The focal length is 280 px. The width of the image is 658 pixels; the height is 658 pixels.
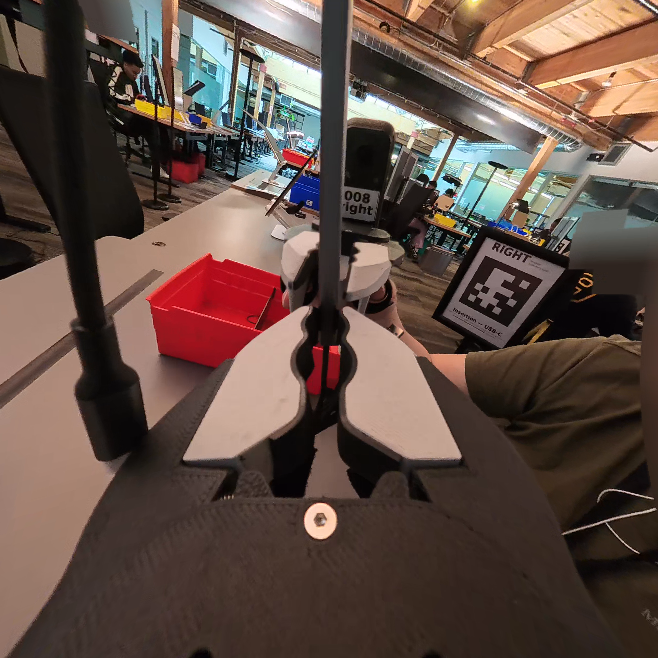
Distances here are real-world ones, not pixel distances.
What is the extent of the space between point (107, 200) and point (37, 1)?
154.9 cm

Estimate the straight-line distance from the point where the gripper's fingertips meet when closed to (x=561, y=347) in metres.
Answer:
0.409

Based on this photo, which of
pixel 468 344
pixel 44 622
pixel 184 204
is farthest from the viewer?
pixel 184 204

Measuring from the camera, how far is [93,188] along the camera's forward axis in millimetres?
812

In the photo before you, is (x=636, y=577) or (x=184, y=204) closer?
(x=636, y=577)

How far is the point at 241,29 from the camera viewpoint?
4.945 meters

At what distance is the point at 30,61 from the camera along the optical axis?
2701mm

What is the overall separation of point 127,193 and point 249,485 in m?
1.272

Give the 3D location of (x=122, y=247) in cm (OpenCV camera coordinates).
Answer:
(-49.5, -19.5, 66.3)

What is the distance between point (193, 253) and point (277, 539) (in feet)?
2.966

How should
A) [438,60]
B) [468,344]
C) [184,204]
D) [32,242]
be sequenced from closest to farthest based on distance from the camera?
[468,344]
[32,242]
[184,204]
[438,60]

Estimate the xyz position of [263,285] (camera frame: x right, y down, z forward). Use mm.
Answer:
(-136, -90, 575)

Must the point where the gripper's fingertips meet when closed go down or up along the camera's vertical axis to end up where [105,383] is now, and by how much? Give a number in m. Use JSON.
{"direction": "down", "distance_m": 0.022}

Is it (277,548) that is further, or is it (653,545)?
(653,545)

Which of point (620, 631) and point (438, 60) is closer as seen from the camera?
point (620, 631)

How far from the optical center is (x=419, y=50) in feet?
14.417

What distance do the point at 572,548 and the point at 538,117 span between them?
6.938 m

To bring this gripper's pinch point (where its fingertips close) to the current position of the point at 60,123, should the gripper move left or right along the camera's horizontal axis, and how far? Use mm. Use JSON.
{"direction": "left", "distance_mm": 49}

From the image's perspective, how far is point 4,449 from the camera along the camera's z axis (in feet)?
0.895

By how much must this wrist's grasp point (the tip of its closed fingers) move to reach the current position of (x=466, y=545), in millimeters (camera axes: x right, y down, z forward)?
(24, 46, -97)

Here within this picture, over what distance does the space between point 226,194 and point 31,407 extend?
1.515m

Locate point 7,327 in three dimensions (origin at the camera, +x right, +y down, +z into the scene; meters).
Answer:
(-0.450, -0.002, 0.386)

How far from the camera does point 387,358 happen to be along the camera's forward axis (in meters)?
0.094

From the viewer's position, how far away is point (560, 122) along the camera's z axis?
4.974m

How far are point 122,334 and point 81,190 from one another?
0.479 metres

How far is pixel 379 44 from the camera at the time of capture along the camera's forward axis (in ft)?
14.525

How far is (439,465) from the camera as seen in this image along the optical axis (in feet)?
0.206
